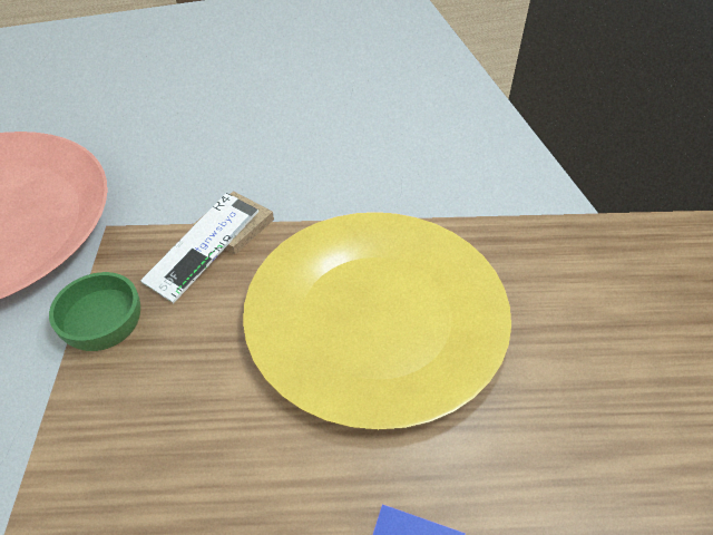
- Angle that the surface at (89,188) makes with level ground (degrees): 31 deg
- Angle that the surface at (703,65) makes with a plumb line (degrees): 0 deg
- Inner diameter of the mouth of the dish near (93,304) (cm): 6.7 cm
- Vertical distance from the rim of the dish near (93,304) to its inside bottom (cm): 1.8 cm
